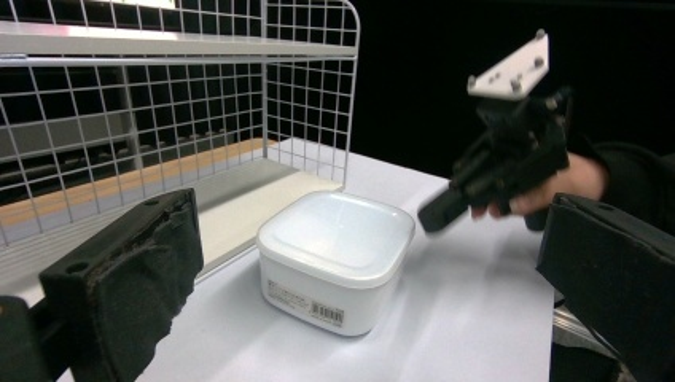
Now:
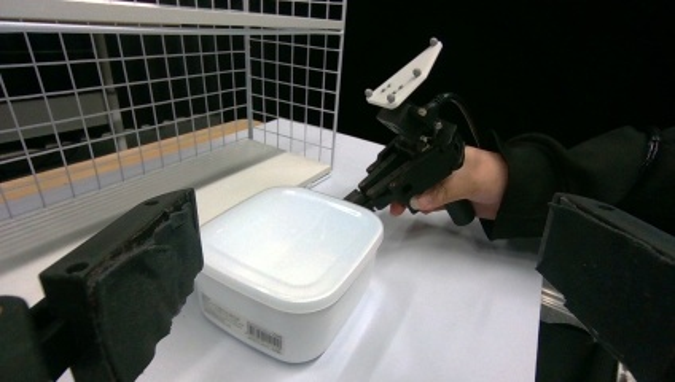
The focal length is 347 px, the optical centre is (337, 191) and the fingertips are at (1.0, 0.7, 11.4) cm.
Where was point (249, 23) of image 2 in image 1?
[266, 51]
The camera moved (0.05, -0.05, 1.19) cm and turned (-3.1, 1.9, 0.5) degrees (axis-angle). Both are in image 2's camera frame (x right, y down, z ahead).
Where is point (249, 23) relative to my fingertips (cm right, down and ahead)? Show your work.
In image 1: (266, 51)
Lens distortion: small
With the camera's turn undone = (266, 51) rotated by (3.1, -1.9, -0.5) degrees = (251, 28)
Parallax in y = 28 - 23 = 5 px, too small to triangulate
Depth by eye: about 28.9 cm
Right of the camera = (x - centre x) * depth / focal length = (249 - 337) * 28.9 / 347 = -7.3 cm
Down from the camera = (y - centre y) * depth / focal length = (23 - 191) * 28.9 / 347 = -14.0 cm
From the fingertips = (right, down, depth) - fingertips = (-7.3, -14.0, 28.9) - (1.0, 0.7, 11.4) = (-8.3, -14.7, 17.5) cm
Is that point where the fingertips would close? no
